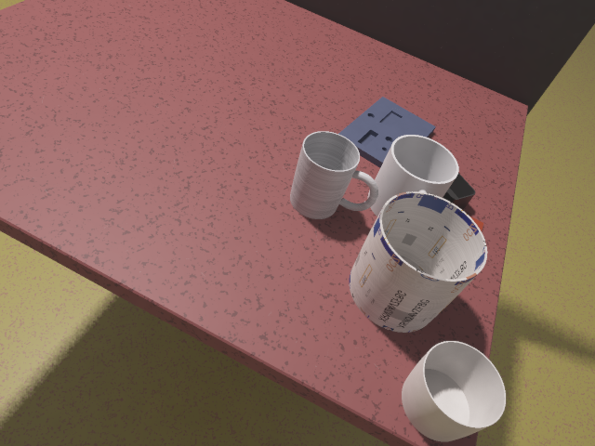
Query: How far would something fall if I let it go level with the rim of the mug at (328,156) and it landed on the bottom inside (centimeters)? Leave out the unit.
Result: 8
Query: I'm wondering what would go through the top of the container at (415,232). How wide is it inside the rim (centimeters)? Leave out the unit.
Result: 11
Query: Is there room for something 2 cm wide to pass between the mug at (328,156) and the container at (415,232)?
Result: Yes.
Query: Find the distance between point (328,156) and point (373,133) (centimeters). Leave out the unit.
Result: 16
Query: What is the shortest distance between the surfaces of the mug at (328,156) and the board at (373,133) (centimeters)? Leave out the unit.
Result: 10
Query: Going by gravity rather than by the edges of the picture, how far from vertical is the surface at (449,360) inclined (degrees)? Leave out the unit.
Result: 4
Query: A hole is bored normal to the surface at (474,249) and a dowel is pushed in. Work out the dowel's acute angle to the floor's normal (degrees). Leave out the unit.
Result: 90
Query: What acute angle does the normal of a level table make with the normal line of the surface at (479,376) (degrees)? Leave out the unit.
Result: 87
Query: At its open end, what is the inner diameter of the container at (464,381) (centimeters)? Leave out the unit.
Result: 8
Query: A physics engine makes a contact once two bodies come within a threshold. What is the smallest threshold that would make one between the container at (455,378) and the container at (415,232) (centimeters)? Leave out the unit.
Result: 4
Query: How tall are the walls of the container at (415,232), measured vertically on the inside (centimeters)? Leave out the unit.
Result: 10
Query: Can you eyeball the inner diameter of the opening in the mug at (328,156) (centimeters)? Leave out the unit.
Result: 7
